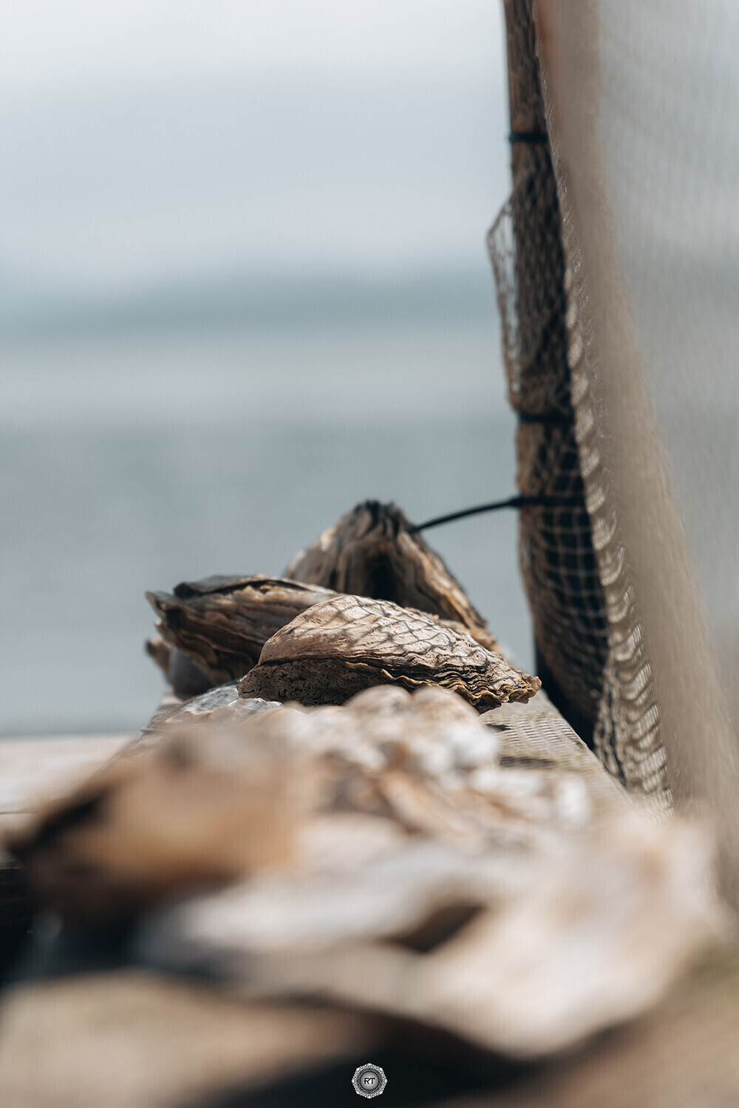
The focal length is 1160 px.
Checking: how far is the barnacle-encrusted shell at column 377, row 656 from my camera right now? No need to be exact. Somewhere near 35 centimetres.
